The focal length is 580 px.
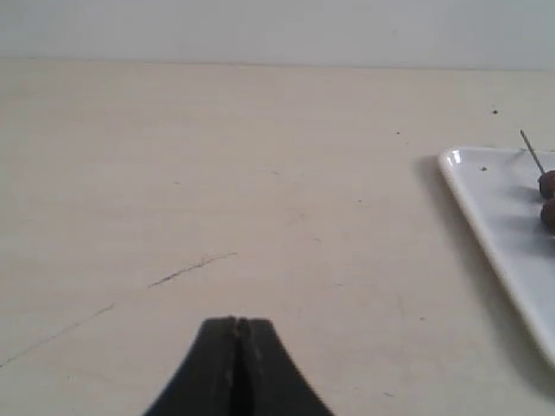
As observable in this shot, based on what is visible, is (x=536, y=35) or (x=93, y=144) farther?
(x=536, y=35)

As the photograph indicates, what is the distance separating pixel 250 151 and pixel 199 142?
0.048m

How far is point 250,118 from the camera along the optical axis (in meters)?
0.569

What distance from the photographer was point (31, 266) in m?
0.371

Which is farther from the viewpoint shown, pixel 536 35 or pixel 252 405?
pixel 536 35

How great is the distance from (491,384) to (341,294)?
3.87 inches

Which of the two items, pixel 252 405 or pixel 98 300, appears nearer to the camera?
pixel 252 405

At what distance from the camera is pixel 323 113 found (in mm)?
592

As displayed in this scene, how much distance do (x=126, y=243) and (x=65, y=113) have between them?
0.684 feet

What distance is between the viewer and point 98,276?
0.370 m

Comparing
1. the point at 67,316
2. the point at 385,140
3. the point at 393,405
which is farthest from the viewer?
the point at 385,140

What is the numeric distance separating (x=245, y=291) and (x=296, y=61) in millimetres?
384

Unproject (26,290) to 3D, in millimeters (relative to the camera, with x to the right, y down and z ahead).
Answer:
(-156, 51, 355)

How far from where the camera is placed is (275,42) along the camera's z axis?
2.187 ft

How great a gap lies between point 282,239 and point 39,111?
284mm

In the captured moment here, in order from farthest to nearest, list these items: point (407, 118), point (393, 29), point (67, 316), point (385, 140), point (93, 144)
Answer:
1. point (393, 29)
2. point (407, 118)
3. point (385, 140)
4. point (93, 144)
5. point (67, 316)

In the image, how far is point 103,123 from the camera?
21.12 inches

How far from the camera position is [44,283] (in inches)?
14.21

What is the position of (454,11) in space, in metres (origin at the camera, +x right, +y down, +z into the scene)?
(0.195, -0.218, 0.669)

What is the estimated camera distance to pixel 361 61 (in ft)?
2.270

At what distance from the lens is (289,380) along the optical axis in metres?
0.091

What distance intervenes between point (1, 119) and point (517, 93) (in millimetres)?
536

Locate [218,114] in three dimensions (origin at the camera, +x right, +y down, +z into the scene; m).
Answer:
(-0.058, -0.092, 0.570)
